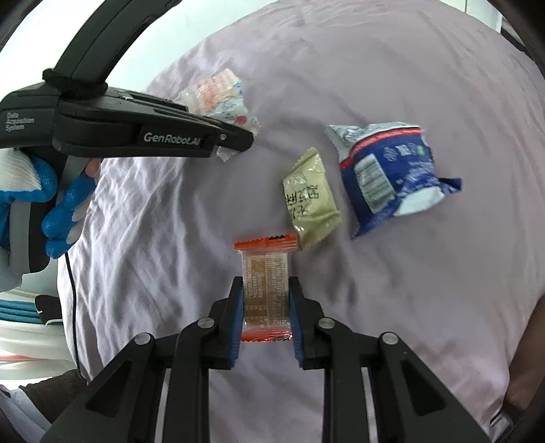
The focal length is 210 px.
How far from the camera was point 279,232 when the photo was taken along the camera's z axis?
0.433 feet

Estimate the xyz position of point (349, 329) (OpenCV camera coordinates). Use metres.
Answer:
(0.030, 0.042, 0.070)

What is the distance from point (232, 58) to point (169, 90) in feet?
0.332

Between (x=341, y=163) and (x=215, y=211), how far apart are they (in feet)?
0.306

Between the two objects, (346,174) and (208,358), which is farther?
(346,174)

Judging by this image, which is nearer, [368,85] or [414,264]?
[414,264]

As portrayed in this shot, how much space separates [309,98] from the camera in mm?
158

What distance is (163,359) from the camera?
5.8 centimetres

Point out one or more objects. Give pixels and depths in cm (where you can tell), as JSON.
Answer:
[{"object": "orange-edged clear snack packet", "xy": [266, 290]}, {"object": "pale green packet", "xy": [311, 201], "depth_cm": 11.3}, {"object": "blue-and-white bag", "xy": [388, 176], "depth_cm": 10.0}]

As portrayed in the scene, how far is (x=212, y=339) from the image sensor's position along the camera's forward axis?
0.068 metres

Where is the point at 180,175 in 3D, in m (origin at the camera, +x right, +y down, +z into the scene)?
(-0.080, -0.041, 0.169)

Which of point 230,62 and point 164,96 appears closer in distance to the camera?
point 230,62

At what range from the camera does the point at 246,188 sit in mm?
148

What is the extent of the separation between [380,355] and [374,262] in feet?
0.203

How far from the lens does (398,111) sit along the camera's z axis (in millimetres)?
133

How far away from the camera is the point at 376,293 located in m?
0.106

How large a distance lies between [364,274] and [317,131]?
0.105 m

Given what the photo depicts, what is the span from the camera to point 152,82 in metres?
0.273
